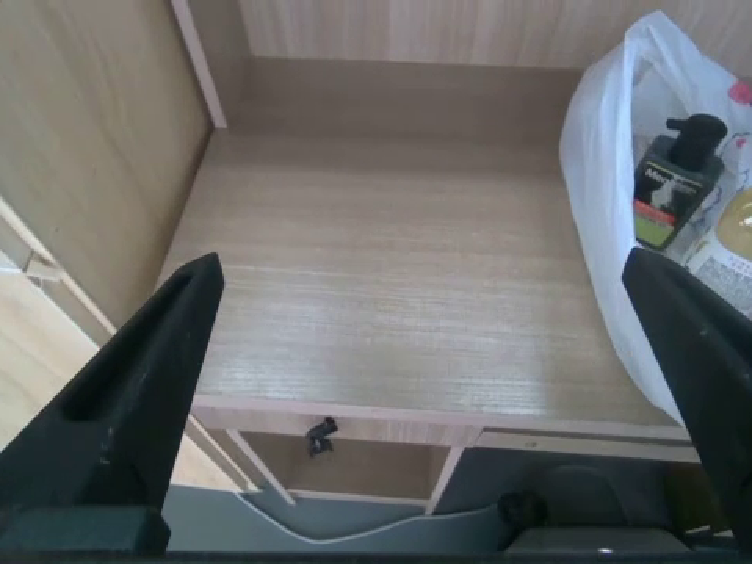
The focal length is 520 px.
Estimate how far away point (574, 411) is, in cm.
42.6
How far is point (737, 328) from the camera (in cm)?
9.8
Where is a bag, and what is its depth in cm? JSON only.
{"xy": [652, 83], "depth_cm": 50.1}
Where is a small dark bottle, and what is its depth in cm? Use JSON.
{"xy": [680, 166], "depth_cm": 44.1}
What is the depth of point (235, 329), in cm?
46.6
